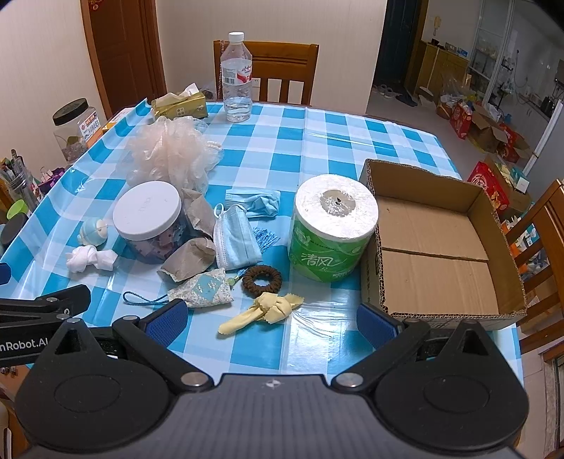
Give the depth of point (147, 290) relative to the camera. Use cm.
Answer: About 31.5 cm.
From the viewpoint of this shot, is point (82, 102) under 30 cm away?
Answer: No.
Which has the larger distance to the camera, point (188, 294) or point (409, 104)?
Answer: Point (409, 104).
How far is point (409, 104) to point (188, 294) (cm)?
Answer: About 342.3 cm.
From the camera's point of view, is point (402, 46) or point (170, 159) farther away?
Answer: Point (402, 46).
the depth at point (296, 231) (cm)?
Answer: About 29.2 cm.
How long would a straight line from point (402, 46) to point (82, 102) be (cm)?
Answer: About 394.4 cm.
